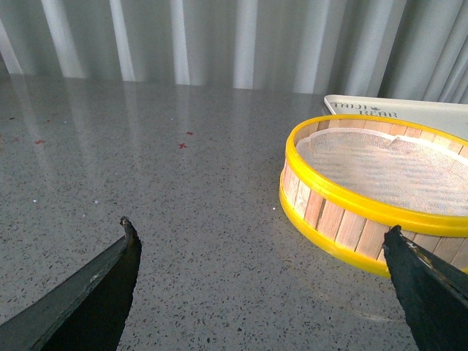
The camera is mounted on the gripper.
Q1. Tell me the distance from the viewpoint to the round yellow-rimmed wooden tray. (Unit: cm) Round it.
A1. 24

